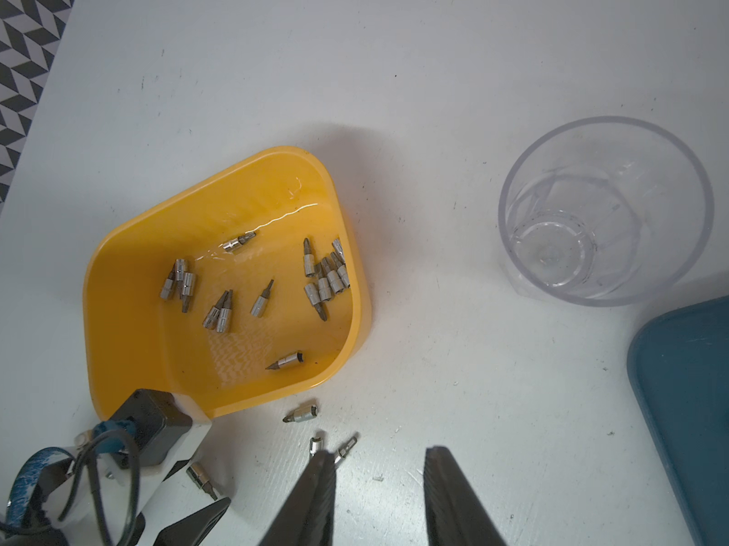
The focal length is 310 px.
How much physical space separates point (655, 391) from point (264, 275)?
0.969 ft

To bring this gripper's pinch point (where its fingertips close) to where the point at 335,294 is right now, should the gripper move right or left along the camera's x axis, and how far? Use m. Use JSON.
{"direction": "left", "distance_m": 0.026}

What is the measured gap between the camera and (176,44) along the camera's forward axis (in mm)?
363

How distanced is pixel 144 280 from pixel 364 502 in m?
0.279

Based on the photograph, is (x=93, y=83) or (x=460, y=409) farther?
(x=93, y=83)

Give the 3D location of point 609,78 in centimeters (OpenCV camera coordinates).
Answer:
(18.0, -13.4, 23.9)

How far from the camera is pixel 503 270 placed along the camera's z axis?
0.235 metres

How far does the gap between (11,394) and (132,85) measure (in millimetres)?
388

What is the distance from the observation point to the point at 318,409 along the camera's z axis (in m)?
0.251

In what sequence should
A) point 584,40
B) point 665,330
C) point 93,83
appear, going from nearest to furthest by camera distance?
point 665,330 < point 584,40 < point 93,83

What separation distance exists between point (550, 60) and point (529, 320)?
191 millimetres

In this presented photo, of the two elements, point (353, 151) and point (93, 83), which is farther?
point (93, 83)

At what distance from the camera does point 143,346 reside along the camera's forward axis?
0.920ft

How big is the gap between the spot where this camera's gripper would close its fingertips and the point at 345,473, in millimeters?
174

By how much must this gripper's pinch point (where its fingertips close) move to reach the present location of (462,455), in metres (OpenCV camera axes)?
(0.070, 0.070, 0.129)

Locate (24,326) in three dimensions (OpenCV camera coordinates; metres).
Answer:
(-0.432, 0.063, 0.364)

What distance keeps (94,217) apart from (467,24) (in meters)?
0.448

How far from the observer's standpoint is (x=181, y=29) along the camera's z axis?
1.197ft

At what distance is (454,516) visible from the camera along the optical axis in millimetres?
63

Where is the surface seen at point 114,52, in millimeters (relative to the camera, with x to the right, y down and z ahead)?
(-332, -272, 394)

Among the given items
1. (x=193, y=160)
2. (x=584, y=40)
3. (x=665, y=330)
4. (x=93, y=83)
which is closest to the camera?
(x=665, y=330)

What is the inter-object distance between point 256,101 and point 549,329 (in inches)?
13.06

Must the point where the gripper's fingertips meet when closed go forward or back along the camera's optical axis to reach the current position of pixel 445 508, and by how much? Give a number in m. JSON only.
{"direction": "back", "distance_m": 0.026}

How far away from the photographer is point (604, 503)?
20.0 cm

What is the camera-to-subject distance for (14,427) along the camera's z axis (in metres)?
0.343

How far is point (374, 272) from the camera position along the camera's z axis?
257 millimetres

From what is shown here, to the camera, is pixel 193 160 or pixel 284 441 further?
pixel 193 160
